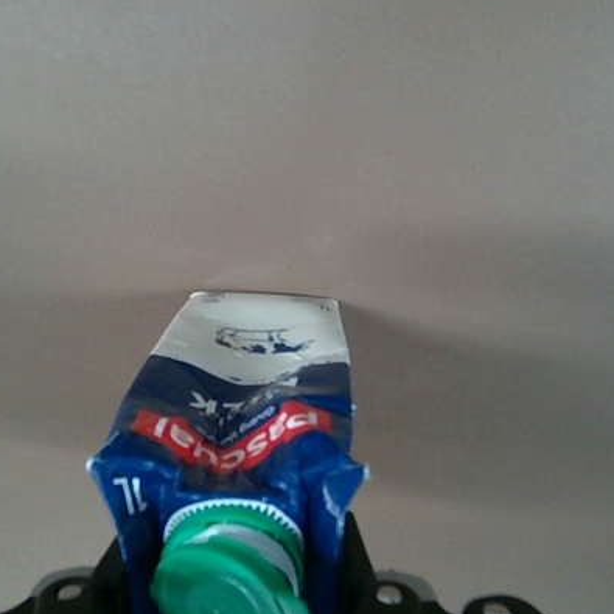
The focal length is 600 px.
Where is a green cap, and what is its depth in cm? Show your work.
Location: (229, 572)
Edge pixels: (151, 586), (300, 586)
Apparent span = 300 - 151 = 149 px
Physical span ≈ 3.0 cm
Depth = focal length * physical span / apparent span = 600 * 3.0 / 149 = 12.1 cm
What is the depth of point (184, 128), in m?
0.28
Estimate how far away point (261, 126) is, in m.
0.28
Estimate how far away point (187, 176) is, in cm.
29.1
